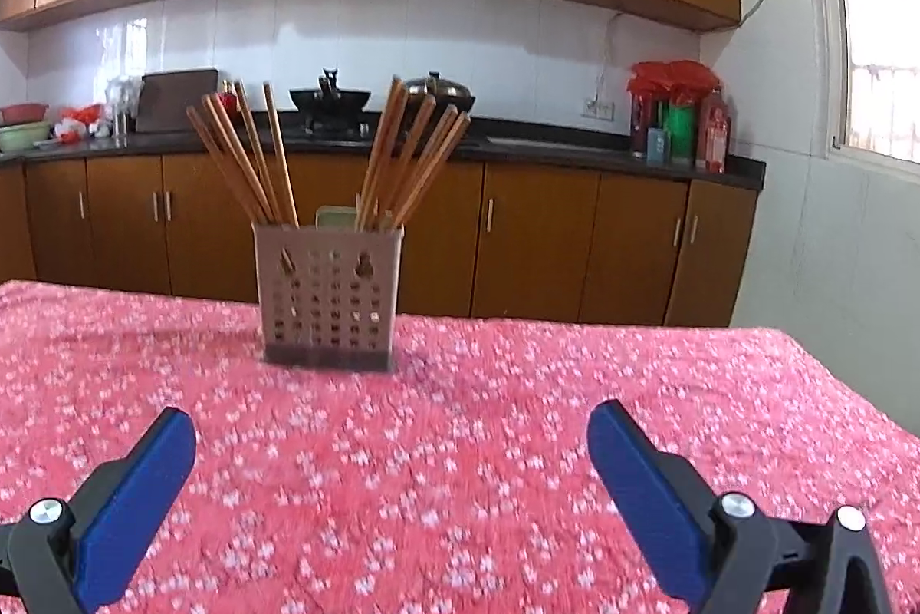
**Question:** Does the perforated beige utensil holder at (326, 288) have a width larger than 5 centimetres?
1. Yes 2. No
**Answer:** 1

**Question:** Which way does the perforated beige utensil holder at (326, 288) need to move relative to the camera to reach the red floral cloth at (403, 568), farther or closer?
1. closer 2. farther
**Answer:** 1

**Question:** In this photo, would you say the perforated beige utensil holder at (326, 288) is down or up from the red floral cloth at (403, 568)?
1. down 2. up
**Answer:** 2

